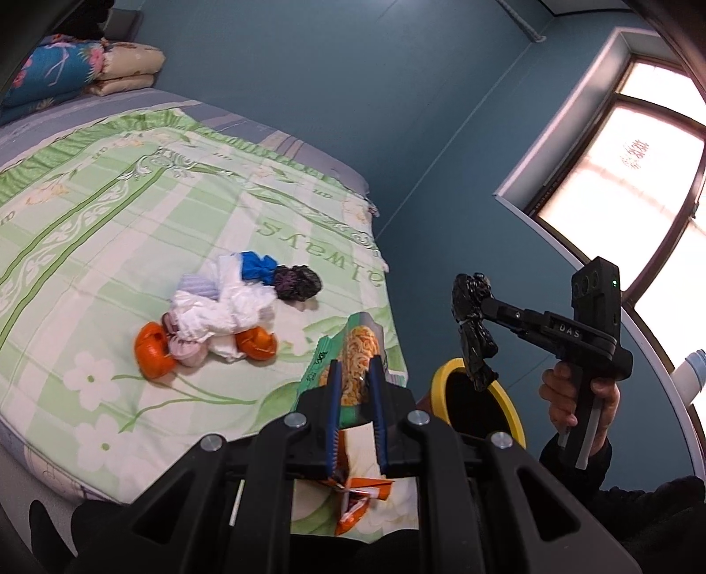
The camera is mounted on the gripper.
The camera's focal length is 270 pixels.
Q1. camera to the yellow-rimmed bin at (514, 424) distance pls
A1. 0.460 m

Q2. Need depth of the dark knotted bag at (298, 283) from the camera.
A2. 0.447 m

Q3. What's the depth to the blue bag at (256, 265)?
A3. 0.439 m

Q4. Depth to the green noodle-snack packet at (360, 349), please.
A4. 0.127 m

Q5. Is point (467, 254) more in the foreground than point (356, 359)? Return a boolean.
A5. false

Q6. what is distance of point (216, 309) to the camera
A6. 0.294 m

